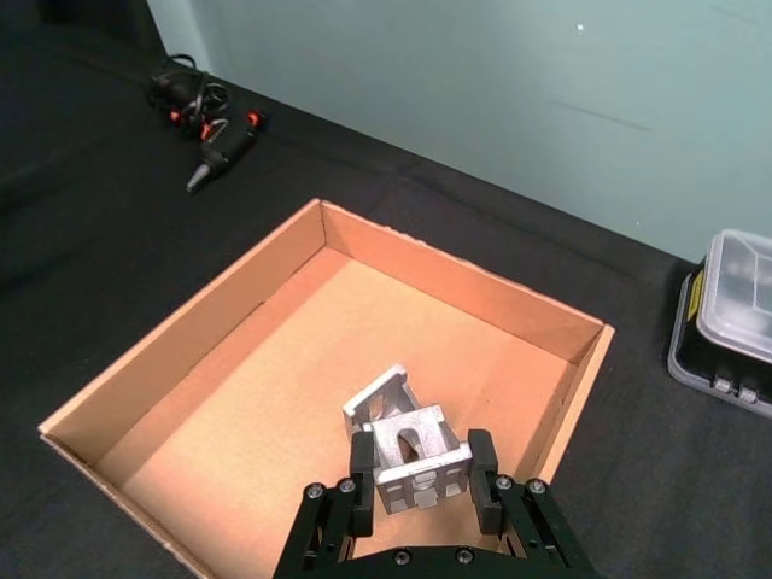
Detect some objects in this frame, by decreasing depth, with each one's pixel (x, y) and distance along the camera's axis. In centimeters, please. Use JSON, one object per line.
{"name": "black rotary tool", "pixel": [224, 139], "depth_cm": 40.3}
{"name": "cardboard box", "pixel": [210, 431], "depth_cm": 25.0}

